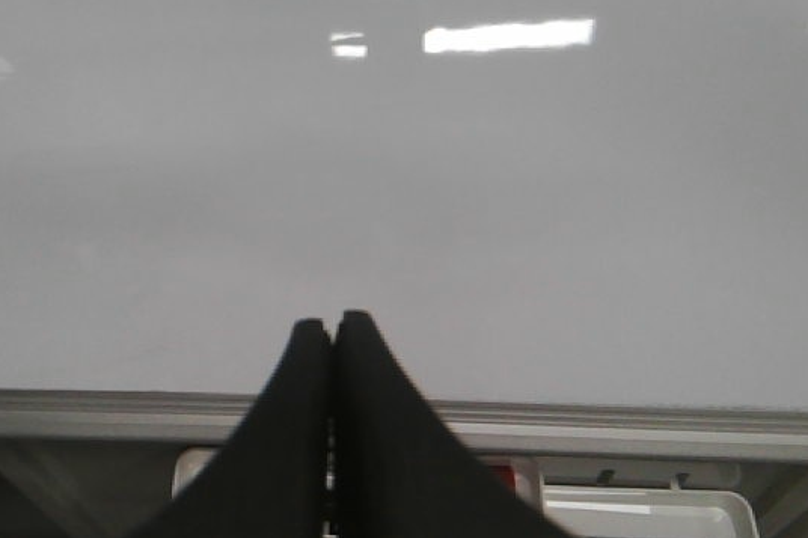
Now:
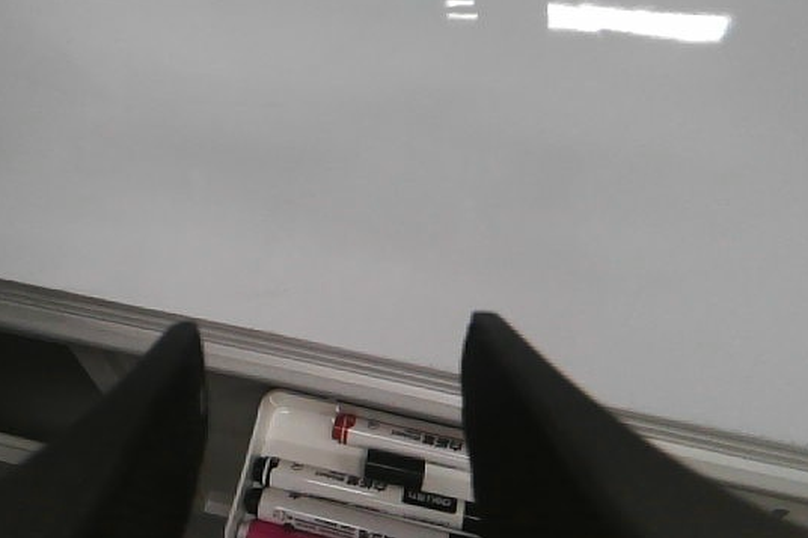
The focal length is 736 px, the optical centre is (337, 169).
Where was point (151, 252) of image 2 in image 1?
[23, 332]
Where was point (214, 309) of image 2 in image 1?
[96, 378]
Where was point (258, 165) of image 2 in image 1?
[117, 228]
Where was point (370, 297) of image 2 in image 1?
[246, 338]
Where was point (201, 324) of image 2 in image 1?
[85, 396]
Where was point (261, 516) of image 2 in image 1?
out of view
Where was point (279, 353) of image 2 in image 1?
[167, 410]
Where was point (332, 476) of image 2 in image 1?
hidden
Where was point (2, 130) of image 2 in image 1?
out of view
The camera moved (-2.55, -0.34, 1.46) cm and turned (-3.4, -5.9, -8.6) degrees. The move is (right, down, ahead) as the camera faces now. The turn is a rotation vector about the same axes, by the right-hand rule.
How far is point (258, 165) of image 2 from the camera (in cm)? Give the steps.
Match in image 1: (117, 228)
Lens distortion: small
With the camera's turn undone = (117, 228) rotated by (3.4, 5.9, 8.6) degrees = (195, 156)
Disparity in x = 195 - 258 = -63 px
Pixels from centre = 195 - 337 = -142 px
Depth = (focal length * move right - pixels from centre * move ahead) / disparity = (736 * (-2.55) - (-142) * 1.46) / (-63) = (-1876.8 - (-207.32)) / (-63) = -1669.48 / (-63) = 26.5 cm
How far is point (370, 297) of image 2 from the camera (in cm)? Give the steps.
Match in image 1: (246, 338)
Lens distortion: small
With the camera's turn undone = (246, 338) rotated by (3.4, 5.9, 8.6) degrees = (302, 282)
Disparity in x = 302 - 370 = -68 px
Pixels from centre = 302 - 337 = -35 px
Depth = (focal length * move right - pixels from centre * move ahead) / disparity = (736 * (-2.55) - (-35) * 1.46) / (-68) = (-1876.8 - (-51.1)) / (-68) = -1825.7 / (-68) = 26.8 cm
